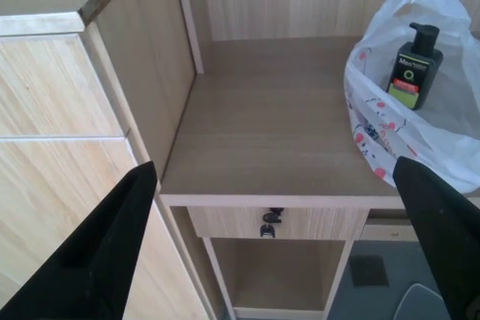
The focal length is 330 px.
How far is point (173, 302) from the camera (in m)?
0.78
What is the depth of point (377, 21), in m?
0.49
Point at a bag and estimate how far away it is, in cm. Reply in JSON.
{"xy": [459, 152], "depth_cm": 35.0}
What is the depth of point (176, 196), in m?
0.47
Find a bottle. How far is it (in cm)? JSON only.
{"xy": [420, 57], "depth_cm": 47.8}
